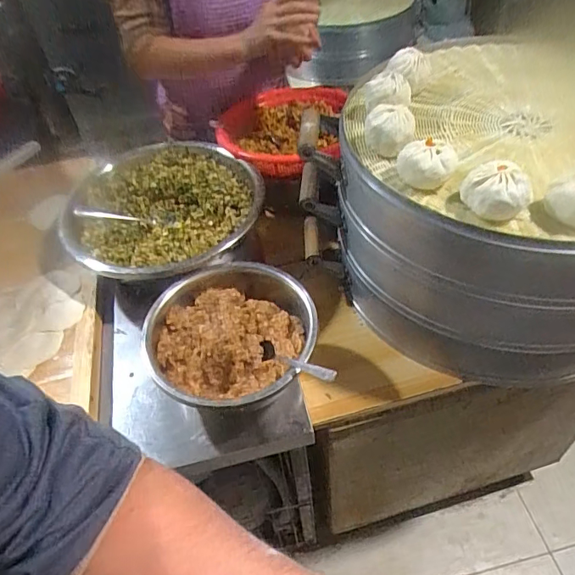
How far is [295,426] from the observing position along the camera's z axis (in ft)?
2.278

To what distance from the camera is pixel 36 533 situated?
29.9 cm

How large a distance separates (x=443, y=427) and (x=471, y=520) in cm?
59.4

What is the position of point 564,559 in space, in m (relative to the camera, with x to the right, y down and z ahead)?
(0.715, 0.702, 1.244)

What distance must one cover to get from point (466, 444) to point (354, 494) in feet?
0.854

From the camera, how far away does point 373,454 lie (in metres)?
0.895

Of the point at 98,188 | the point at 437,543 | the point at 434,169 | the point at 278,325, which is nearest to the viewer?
the point at 434,169

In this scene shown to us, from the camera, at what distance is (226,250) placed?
30.73 inches

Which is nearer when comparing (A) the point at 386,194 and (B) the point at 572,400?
(A) the point at 386,194

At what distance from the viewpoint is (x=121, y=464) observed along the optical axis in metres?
0.343

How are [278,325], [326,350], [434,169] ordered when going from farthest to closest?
1. [326,350]
2. [278,325]
3. [434,169]

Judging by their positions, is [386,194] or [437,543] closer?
[386,194]

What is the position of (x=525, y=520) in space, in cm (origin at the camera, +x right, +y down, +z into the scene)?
(64.0, 62.7, 129.6)

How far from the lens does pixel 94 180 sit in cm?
91.1

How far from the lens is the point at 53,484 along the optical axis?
0.307 meters

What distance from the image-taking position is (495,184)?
0.554 metres

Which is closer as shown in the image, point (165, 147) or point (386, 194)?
point (386, 194)

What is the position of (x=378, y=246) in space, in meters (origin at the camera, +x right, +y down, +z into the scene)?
(0.142, -0.064, 0.749)

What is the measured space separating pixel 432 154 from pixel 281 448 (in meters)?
0.452

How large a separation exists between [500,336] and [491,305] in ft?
0.190

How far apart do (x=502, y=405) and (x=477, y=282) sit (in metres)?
0.332

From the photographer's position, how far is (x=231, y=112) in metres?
1.051

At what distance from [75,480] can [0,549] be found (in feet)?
0.175
